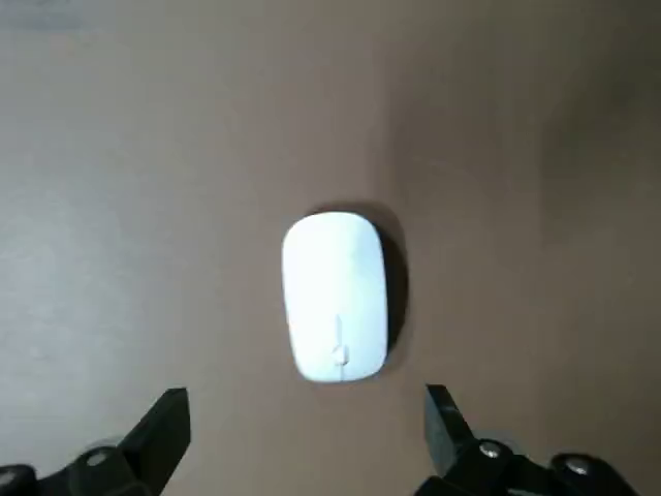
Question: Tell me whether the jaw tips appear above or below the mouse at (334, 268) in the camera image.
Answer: below

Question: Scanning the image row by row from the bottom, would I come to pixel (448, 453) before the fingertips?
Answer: yes

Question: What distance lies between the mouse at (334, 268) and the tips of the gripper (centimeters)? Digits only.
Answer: 8.7

